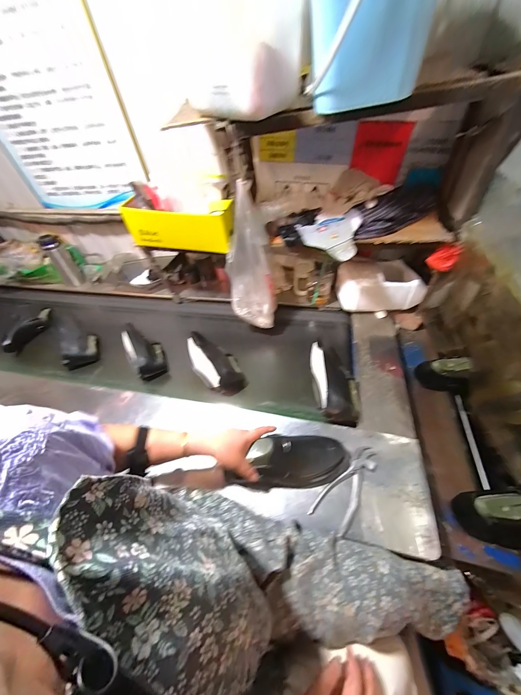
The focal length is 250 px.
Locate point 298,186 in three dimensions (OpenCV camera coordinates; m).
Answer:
(0.135, -0.566, 0.883)

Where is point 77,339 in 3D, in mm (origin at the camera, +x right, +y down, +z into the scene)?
(-665, -31, 910)

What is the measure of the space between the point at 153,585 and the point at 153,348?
0.736 m

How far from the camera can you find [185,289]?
1.148 meters

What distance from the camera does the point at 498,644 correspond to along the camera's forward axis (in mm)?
635

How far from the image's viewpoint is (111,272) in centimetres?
116.7

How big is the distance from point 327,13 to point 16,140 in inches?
45.27

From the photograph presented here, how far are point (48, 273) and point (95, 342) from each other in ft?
1.824

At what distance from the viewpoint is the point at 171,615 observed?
7.81 inches

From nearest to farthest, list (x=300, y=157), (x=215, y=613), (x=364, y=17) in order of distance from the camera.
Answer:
(x=215, y=613)
(x=364, y=17)
(x=300, y=157)

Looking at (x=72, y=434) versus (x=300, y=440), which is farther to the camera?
(x=300, y=440)

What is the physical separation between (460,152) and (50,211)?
61.62 inches

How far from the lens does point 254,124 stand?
0.551m

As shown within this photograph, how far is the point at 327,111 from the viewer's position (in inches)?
19.62

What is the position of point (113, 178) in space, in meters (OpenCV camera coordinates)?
(-0.576, -0.665, 0.986)

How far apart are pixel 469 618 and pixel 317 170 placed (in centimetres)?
137.4

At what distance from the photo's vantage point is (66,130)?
88.5 cm

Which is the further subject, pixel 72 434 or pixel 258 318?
pixel 258 318

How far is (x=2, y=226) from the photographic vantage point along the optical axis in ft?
4.115

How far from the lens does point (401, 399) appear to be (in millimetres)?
675

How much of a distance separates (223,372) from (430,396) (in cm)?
60.7

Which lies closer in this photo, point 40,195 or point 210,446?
point 210,446

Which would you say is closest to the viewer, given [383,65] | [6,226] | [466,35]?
[383,65]
